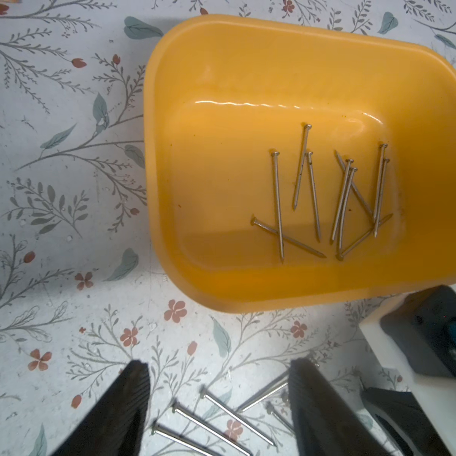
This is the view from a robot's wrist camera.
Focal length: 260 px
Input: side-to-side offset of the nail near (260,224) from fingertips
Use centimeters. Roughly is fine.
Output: 4 right
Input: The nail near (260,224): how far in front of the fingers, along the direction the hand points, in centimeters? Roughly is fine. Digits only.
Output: 13
